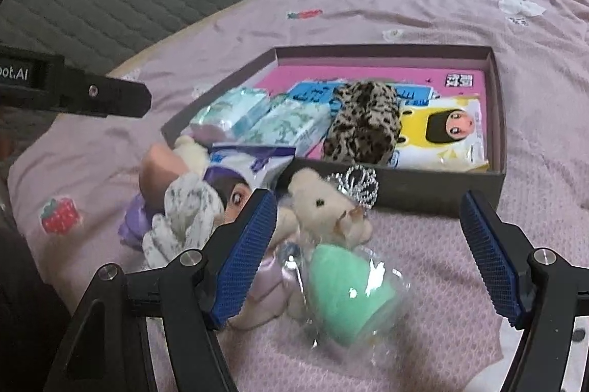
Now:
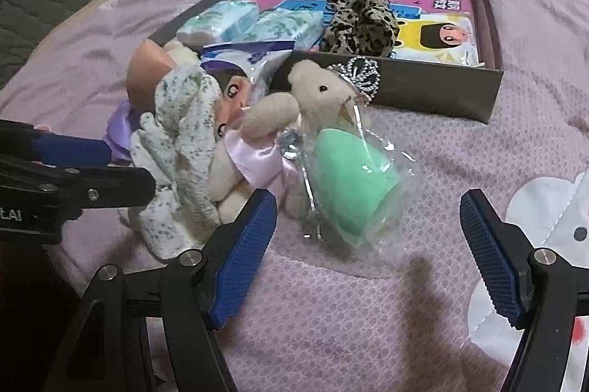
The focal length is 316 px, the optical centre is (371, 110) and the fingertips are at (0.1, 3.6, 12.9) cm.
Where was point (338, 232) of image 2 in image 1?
[332, 339]
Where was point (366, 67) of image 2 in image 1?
[364, 177]
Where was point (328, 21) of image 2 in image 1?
[333, 115]
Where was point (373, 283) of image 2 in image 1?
[364, 383]
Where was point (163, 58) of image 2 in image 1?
[172, 162]
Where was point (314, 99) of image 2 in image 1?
[310, 214]
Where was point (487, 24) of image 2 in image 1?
[496, 109]
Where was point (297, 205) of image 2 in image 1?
[296, 309]
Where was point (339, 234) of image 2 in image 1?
[333, 341]
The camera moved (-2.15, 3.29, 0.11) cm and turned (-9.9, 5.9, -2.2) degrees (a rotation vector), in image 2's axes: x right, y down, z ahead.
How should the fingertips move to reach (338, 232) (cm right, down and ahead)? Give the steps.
Same point in image 1: (332, 339)
Lens distortion: too large to triangulate
Estimated depth ≈ 13.6 cm
Right of the camera ≈ -1.5 cm
Down from the camera ≈ 5.6 cm
From the fingertips = (right, down, depth) - fingertips = (-1.5, 5.6, 13.6) - (0.1, 3.6, 12.9) = (-1.6, 2.0, 0.7) cm
Would the fingertips close on that exact spot? no
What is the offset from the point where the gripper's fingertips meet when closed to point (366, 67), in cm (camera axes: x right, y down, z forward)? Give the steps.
Same point in image 1: (364, 177)
Lens distortion: small
With the camera's turn undone = (364, 177) rotated by (9.9, -5.9, 2.2) degrees = (330, 121)
Parallax in y = 121 - 67 = 54 px
Pixels from centre = 121 - 110 = 11 px
Depth = (focal length × move down - pixels from centre × move ahead) / parallax = (316 × 3.29 - 11 × 0.11) / 54 = (1039.64 - 1.21) / 54 = 1038.43 / 54 = 19.2 cm
Right of the camera = (x - centre x) × depth / focal length = (366 - 371) × 19.2 / 316 = -0.3 cm
Down from the camera = (y - centre y) × depth / focal length = (67 - 110) × 19.2 / 316 = -2.6 cm
From the fingertips = (right, down, depth) - fingertips = (-0.3, -2.6, 19.2) - (0.1, 3.6, 12.9) = (-0.4, -6.2, 6.3) cm
Would the fingertips close on that exact spot? no
